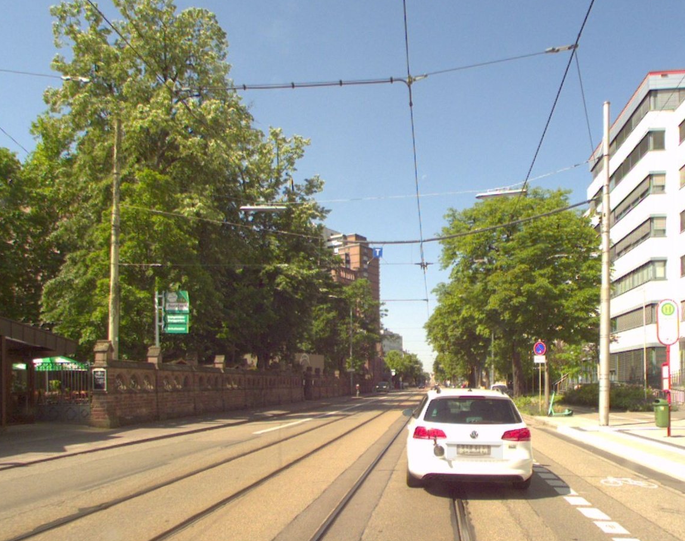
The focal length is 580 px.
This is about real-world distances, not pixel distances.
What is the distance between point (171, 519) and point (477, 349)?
51.3m

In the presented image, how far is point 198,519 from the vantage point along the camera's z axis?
623 centimetres

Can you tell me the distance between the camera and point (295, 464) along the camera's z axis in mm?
10576

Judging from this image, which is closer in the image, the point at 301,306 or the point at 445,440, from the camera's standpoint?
the point at 445,440

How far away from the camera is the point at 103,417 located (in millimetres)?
18881

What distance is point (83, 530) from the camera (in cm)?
589

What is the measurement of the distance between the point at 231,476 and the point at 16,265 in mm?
46682

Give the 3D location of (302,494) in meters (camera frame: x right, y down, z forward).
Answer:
(-0.54, 3.03, 7.60)

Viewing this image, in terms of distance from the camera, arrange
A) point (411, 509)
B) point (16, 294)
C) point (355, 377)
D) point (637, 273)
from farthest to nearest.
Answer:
point (355, 377) → point (16, 294) → point (637, 273) → point (411, 509)

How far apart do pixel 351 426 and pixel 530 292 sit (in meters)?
10.7

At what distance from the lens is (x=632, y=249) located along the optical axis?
45244 millimetres

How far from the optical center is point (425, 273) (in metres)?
21.2

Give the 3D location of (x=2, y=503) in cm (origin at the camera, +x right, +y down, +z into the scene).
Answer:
(-439, 298, 735)

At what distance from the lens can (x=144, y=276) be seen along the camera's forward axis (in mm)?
27900

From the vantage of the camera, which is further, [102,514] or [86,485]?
[86,485]

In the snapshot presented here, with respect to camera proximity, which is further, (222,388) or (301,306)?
(301,306)

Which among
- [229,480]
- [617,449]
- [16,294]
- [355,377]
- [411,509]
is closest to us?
[411,509]

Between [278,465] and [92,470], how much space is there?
333 cm

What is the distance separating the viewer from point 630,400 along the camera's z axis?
27.2 meters

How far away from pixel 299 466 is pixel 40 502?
4332 millimetres

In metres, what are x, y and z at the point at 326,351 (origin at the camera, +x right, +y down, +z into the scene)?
(-1.67, 9.41, 66.96)

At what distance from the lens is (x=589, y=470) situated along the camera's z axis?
31.2ft

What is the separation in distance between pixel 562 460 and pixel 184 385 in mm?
18358
